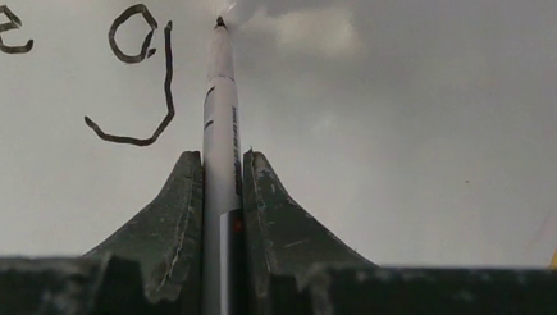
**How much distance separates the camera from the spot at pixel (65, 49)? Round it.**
About 0.19 m

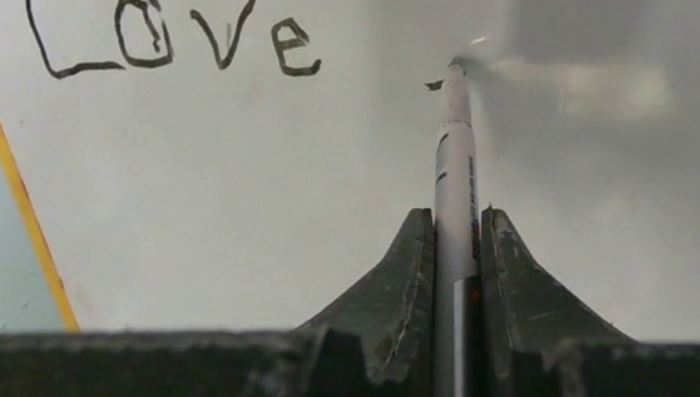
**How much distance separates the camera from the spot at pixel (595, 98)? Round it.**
About 0.18 m

